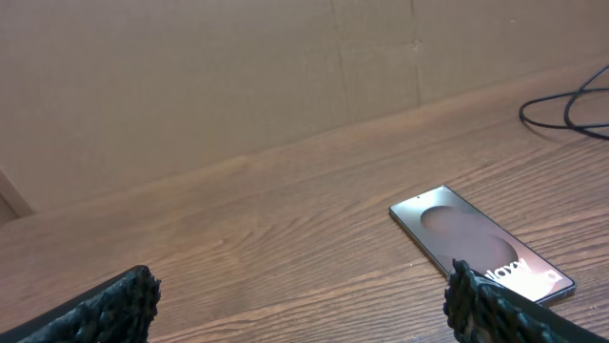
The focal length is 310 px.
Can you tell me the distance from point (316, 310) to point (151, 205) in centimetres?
37.6

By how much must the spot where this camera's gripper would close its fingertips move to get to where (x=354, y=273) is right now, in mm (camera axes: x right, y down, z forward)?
(49, 66, 209)

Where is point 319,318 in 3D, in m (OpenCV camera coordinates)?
(0.012, 0.129, 0.272)

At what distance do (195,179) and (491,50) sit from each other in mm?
629

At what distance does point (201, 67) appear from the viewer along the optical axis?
0.544 meters

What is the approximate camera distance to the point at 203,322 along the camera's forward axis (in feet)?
0.978

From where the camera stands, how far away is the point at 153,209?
517 millimetres

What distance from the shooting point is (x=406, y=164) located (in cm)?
45.2

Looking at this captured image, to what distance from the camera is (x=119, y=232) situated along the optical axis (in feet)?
1.566

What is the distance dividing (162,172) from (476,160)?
1.824ft

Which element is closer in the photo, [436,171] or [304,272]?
[304,272]

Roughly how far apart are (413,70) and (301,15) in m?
0.240

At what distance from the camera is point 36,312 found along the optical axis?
1.207 feet

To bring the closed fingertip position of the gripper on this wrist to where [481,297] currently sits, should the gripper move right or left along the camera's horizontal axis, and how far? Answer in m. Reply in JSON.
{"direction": "right", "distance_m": 0.046}

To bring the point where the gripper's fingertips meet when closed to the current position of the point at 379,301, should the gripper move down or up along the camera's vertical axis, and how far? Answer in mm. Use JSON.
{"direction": "down", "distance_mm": 81}

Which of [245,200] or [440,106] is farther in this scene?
[440,106]

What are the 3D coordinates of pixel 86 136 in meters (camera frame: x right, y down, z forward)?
(-0.405, -0.065, 0.566)

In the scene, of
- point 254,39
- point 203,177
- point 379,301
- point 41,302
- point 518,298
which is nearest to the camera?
point 518,298

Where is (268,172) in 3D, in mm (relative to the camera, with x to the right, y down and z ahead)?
(-63, 1, 532)

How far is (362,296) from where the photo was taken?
0.921 ft

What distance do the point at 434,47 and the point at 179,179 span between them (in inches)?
21.73

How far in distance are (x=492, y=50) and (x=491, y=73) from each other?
47 mm

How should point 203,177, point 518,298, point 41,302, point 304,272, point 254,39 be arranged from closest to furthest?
point 518,298, point 304,272, point 41,302, point 254,39, point 203,177

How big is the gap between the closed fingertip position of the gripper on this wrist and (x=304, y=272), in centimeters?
23.6

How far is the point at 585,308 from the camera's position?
22.8 cm

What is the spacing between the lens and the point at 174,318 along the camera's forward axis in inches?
12.19
